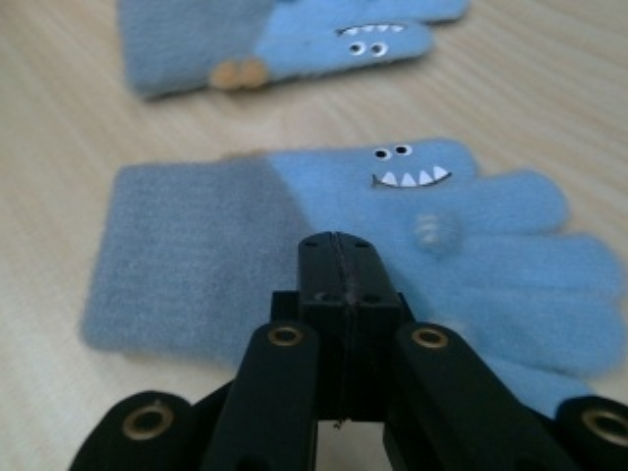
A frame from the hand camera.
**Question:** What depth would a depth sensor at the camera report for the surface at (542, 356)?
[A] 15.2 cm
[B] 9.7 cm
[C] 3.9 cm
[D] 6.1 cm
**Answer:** [B]

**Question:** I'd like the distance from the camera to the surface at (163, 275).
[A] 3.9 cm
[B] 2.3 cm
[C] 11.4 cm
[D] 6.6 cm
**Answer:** [C]

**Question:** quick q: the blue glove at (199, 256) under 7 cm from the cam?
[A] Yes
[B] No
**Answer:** [B]

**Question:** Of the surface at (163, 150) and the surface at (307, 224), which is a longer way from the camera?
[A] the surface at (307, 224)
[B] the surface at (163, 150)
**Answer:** [B]

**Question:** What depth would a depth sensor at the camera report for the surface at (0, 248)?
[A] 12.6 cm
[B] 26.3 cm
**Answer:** [A]

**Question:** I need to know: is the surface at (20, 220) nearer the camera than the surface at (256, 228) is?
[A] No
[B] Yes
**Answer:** [A]

